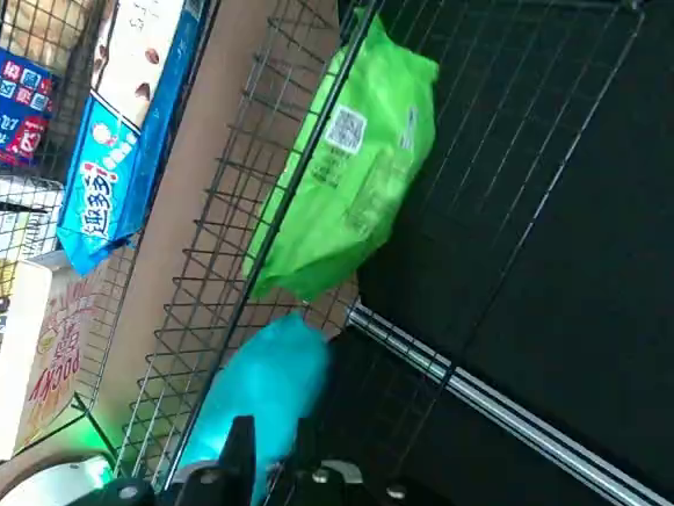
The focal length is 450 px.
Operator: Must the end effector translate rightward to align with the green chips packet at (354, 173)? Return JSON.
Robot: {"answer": true}
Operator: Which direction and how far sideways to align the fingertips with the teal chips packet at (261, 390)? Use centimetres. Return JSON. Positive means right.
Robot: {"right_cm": -1.3}
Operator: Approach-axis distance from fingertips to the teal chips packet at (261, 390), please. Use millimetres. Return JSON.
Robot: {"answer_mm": 67}
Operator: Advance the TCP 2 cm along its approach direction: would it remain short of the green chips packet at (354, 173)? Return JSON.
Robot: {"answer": true}
